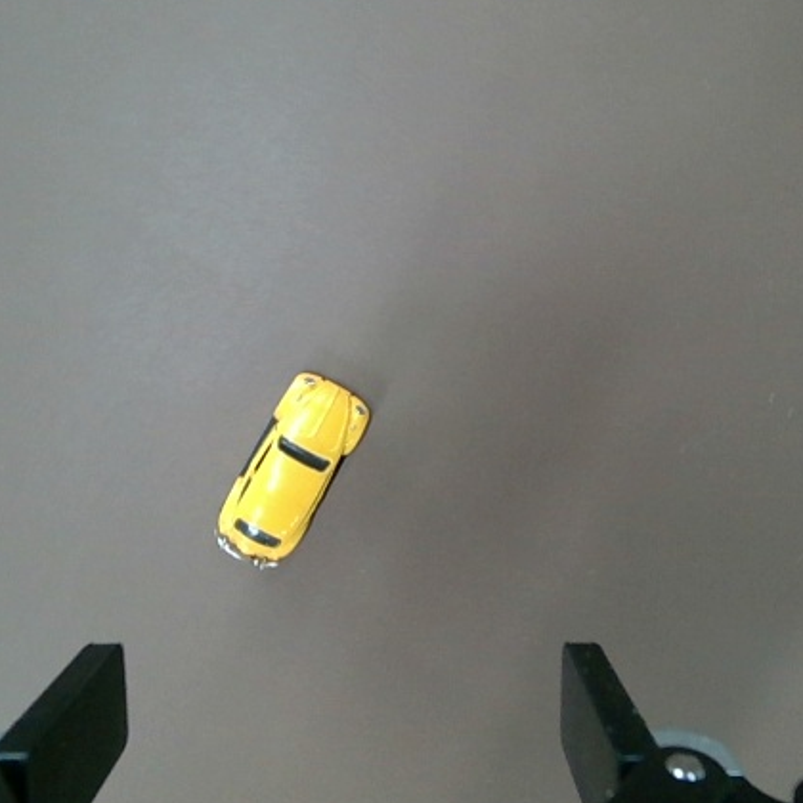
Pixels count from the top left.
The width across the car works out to 4.4 centimetres.
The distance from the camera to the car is 38.7 centimetres.
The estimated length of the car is 11.2 centimetres.
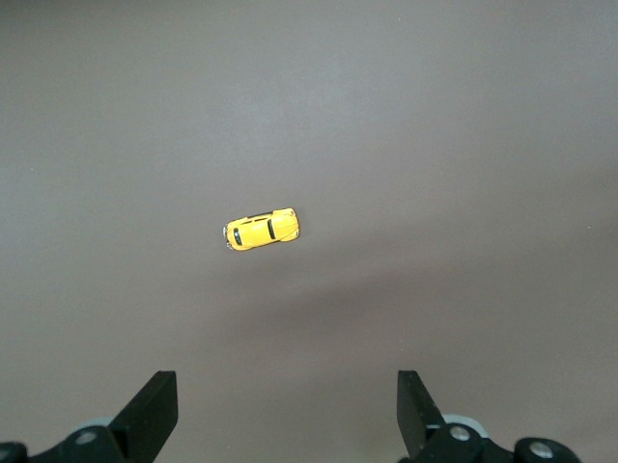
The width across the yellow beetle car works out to 4.3 centimetres.
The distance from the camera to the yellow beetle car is 53.5 centimetres.
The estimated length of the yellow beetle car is 11.0 centimetres.
